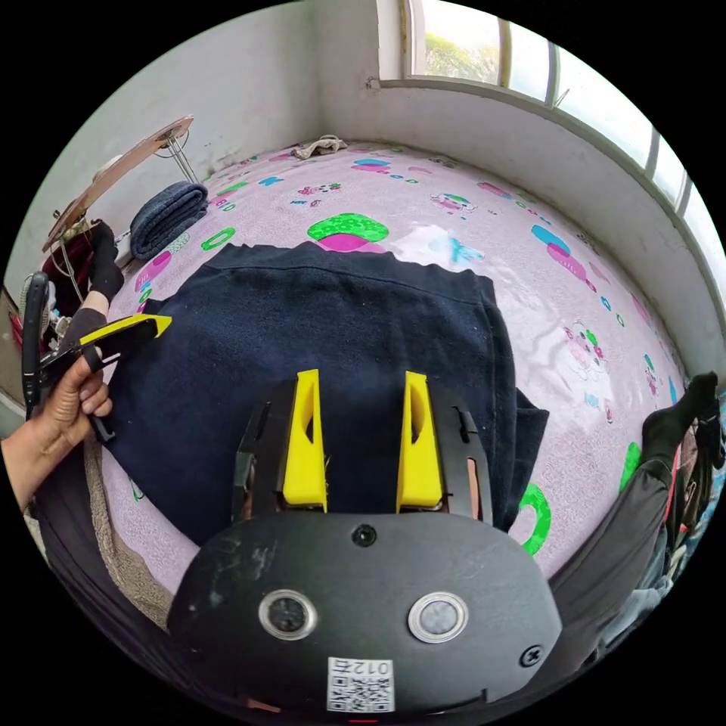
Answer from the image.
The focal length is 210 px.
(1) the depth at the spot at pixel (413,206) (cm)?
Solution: 80.2
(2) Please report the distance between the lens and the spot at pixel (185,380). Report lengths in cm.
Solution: 40.3
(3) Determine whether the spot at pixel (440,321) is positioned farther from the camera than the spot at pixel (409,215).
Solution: no
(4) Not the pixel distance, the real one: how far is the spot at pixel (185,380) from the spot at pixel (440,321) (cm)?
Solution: 61.0
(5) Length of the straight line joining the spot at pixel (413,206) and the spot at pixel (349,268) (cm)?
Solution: 63.7
